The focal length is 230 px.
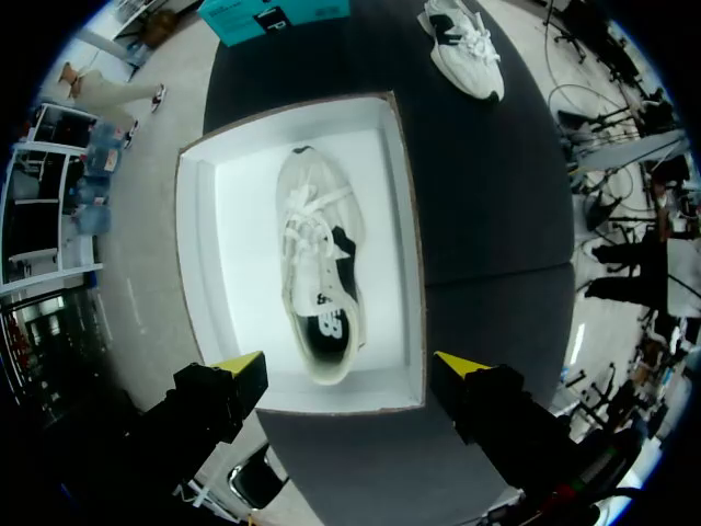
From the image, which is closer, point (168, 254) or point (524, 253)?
point (524, 253)

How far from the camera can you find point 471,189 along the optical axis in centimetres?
30.3

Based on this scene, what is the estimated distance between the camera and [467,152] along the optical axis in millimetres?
295

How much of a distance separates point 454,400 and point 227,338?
1.145 feet

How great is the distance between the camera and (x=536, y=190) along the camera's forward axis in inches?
11.52

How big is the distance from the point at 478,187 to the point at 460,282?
149 mm

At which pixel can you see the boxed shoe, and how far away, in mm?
[317, 281], 237 mm

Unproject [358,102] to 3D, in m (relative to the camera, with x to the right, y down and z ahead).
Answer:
(0.008, -0.191, 0.215)

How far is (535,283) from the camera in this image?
0.314 meters

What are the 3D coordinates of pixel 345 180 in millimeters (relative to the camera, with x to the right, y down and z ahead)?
(-8, -117, 286)

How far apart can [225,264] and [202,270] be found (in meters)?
0.053

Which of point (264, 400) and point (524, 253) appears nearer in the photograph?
point (264, 400)

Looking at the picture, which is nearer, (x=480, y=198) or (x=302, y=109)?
(x=302, y=109)

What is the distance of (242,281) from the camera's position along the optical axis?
1.109 ft

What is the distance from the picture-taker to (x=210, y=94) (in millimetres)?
300

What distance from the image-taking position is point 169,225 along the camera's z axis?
1.251 feet

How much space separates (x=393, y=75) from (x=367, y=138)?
14.5cm

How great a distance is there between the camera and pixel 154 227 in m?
0.344
